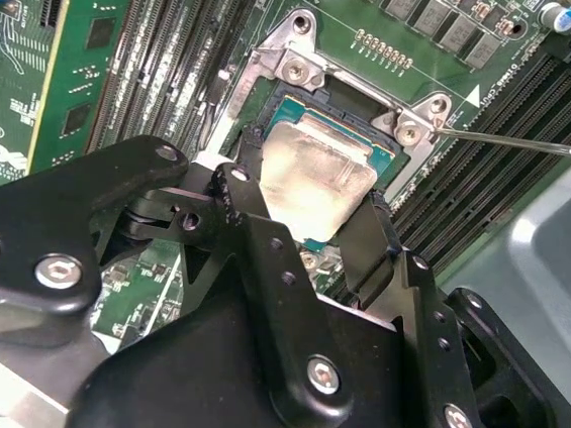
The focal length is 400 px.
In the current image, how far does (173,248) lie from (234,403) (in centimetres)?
13.2

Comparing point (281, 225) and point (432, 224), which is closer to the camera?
point (281, 225)

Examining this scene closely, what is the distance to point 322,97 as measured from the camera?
0.450ft

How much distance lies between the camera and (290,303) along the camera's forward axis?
73mm

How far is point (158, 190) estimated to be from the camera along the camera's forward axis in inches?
3.83

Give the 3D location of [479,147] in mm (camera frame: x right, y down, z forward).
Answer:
(73, -25, 151)

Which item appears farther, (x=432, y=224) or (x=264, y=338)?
(x=432, y=224)

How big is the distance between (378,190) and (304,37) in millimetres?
62

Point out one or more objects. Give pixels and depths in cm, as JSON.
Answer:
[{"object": "chip", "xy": [315, 172], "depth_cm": 14.2}, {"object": "thin lever", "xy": [527, 142], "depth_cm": 10.7}, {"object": "socket", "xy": [337, 102], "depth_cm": 14.0}]

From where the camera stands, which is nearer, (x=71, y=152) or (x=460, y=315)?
(x=460, y=315)

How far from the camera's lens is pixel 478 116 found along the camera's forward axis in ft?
0.470

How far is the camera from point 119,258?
95 millimetres

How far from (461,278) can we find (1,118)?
0.663ft

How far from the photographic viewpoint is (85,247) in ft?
0.217

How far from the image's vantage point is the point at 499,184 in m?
0.159

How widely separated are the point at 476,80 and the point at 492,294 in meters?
0.089

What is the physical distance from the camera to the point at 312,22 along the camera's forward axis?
124mm

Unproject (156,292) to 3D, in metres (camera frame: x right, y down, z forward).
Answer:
(-0.064, 0.039, 0.200)
